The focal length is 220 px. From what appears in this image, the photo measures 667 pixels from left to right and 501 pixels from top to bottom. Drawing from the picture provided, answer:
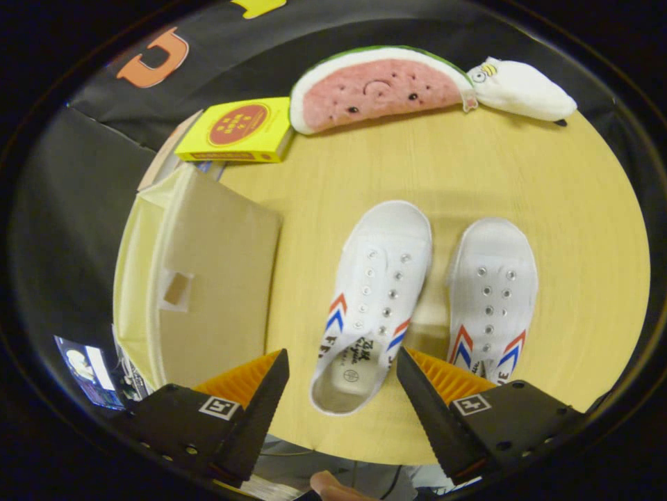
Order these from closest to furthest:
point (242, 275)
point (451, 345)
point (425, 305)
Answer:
point (451, 345) → point (425, 305) → point (242, 275)

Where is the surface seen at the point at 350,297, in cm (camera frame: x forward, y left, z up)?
(20.1, -1.5, -4.9)

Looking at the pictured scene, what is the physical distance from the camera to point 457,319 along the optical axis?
6.36 inches

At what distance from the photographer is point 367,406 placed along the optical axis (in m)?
0.194

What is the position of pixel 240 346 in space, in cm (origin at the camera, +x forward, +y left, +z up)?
(22.6, 11.3, -12.9)

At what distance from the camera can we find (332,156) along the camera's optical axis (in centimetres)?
31.9

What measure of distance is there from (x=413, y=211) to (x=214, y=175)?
0.393 metres

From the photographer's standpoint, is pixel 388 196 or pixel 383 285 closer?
pixel 383 285

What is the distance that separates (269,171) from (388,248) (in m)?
0.280

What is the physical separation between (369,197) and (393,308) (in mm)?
160

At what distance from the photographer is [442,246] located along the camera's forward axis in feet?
0.711

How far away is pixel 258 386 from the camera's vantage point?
0.284 ft

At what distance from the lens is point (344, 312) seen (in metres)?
0.199

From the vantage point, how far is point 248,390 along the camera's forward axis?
8.1cm

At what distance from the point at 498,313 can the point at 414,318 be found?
8.7cm

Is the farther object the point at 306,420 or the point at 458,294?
the point at 306,420

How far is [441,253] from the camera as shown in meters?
0.215
